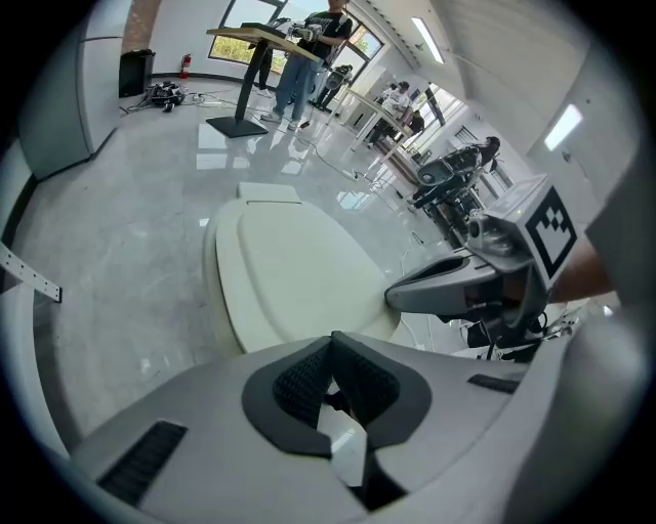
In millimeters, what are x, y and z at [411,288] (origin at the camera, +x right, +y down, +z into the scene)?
(72, 24, 123)

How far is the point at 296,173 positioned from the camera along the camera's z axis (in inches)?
38.40

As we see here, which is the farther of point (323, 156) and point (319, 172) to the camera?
point (323, 156)

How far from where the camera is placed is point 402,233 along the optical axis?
1.389 m

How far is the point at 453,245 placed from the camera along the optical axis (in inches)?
102.64

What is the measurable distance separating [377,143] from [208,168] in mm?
4245

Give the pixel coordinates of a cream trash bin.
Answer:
[212, 277]

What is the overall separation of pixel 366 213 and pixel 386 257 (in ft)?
1.311

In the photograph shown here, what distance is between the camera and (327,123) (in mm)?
2280

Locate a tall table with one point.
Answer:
(251,36)

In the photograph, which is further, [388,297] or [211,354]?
[211,354]

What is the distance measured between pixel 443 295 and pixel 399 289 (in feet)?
0.128

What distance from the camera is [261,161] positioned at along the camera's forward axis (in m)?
0.858

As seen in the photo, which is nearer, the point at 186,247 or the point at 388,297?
the point at 388,297

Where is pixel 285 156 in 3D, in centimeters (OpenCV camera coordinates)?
(-32.2, -78.4, 101.9)

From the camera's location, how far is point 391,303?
0.463ft

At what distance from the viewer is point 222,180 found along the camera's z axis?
0.646 metres

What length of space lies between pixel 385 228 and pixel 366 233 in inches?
12.16

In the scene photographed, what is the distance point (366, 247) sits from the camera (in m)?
0.977
